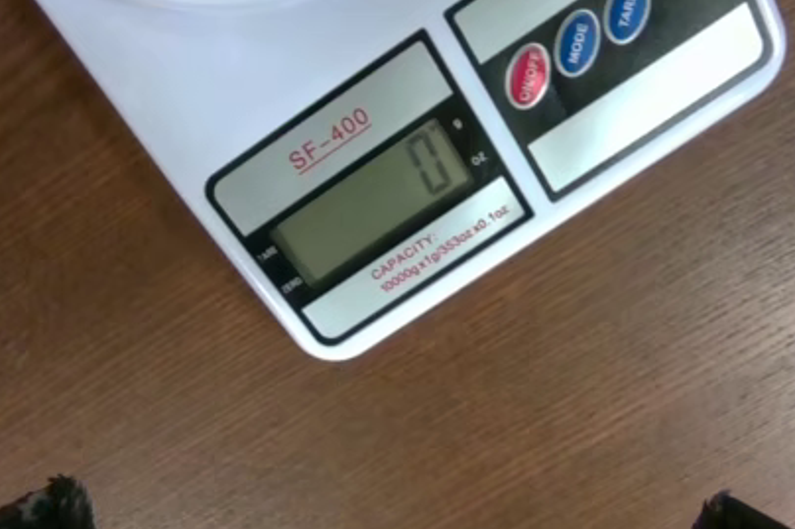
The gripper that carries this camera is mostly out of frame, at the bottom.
[request] What's the along-axis gap between the gripper tips and the scale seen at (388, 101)?
[reply] 9.4 cm
[request] the move, not forward, that aims the claw at the scale?
[reply] left 0.3 cm, up 4.7 cm
